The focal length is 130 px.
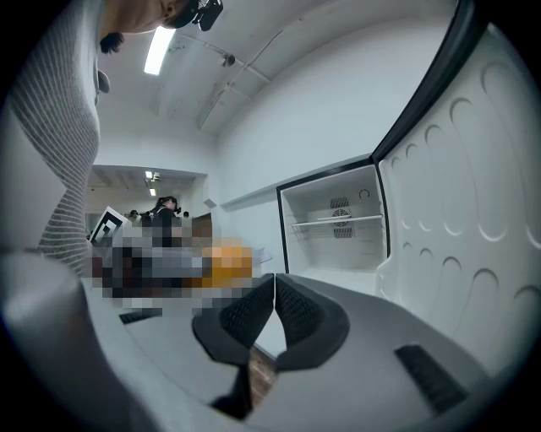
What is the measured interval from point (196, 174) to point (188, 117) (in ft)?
4.39

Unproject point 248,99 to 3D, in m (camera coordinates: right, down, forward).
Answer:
(-0.432, -1.984, 1.783)

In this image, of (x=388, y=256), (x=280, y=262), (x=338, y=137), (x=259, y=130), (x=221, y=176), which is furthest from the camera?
(x=221, y=176)

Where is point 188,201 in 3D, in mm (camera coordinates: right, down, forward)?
(-2903, -376, 3861)

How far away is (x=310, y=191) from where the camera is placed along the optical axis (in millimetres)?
585

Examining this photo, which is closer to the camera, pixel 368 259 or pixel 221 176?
pixel 368 259

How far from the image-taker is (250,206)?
5.892ft

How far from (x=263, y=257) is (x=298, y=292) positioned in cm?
161.4

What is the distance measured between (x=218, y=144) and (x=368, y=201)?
2905 mm

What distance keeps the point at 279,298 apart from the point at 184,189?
529.5cm

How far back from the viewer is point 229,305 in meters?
0.06

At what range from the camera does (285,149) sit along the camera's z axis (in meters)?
1.33

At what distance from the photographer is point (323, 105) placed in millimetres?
994

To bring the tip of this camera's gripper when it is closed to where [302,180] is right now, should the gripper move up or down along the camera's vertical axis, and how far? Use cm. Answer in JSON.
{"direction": "up", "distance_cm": 17.9}

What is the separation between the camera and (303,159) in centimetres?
118.2

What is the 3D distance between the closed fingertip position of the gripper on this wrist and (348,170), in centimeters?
40.9

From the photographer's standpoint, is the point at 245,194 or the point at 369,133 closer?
the point at 369,133

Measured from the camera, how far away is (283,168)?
135.4 centimetres

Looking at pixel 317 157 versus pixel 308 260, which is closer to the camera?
pixel 308 260

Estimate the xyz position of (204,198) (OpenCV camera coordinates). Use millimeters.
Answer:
(-1365, -271, 2356)

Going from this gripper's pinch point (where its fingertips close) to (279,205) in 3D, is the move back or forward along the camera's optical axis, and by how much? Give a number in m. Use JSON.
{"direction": "forward", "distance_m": 0.463}

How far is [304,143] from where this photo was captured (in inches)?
45.87

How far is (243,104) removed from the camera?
194.1 centimetres

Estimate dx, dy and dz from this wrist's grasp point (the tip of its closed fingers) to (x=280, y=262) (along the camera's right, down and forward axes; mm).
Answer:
(84, 538, 1324)

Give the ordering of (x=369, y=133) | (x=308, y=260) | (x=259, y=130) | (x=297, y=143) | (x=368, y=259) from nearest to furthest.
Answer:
1. (x=368, y=259)
2. (x=308, y=260)
3. (x=369, y=133)
4. (x=297, y=143)
5. (x=259, y=130)

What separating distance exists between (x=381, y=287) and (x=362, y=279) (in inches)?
10.45

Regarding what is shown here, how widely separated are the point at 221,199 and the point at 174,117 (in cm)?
214.6
